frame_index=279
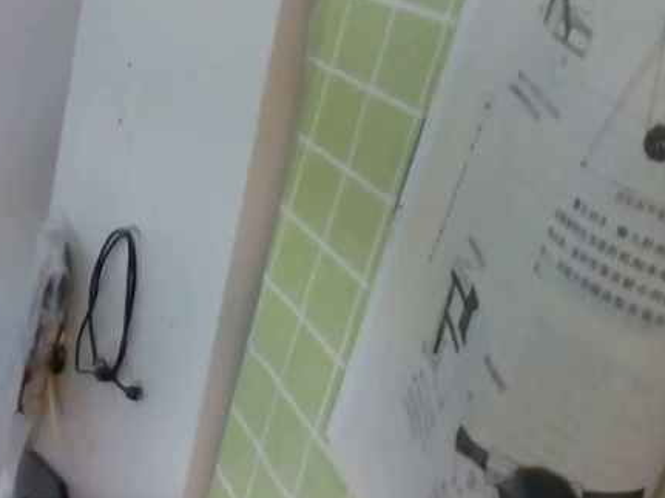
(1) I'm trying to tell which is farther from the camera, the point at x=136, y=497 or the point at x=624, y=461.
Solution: The point at x=136, y=497.
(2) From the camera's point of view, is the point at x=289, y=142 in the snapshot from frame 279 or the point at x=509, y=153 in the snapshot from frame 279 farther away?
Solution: The point at x=289, y=142 in the snapshot from frame 279.
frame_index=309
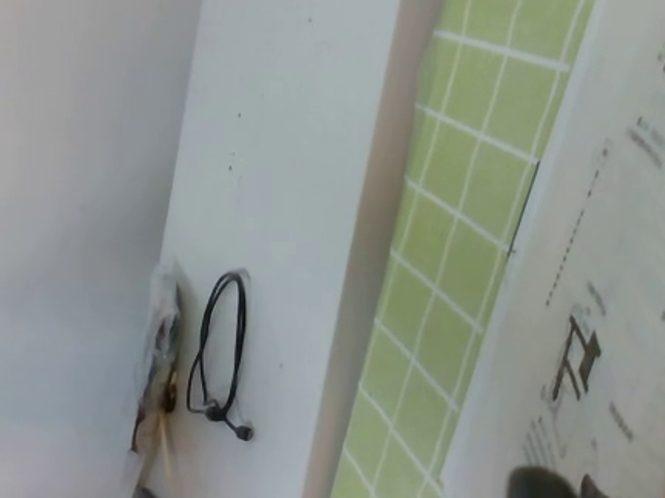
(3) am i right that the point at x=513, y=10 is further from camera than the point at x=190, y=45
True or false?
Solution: False.
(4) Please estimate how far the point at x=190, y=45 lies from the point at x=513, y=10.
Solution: 685 millimeters.
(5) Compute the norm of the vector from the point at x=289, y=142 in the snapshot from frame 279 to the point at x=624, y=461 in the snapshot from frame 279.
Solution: 371 millimeters.
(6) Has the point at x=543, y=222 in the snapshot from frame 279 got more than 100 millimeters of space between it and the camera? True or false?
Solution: True.
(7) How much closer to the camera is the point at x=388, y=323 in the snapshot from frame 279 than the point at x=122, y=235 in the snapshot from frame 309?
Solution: 714 millimeters.
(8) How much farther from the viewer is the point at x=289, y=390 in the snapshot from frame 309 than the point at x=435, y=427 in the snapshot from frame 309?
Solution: 188 millimeters.
